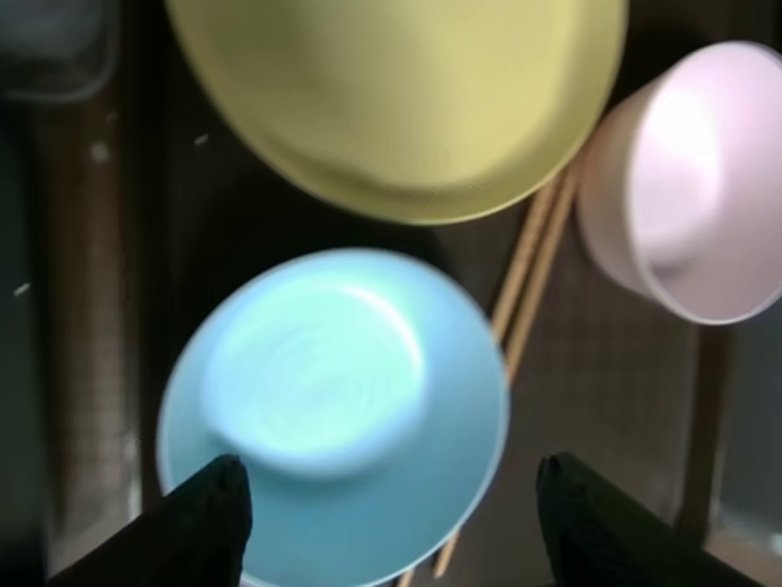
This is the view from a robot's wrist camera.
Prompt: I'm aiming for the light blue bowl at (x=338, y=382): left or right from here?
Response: left

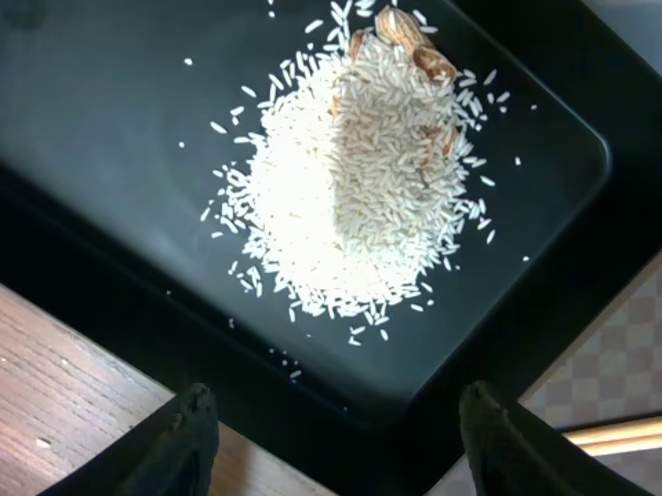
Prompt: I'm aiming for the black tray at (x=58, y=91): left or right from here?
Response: left

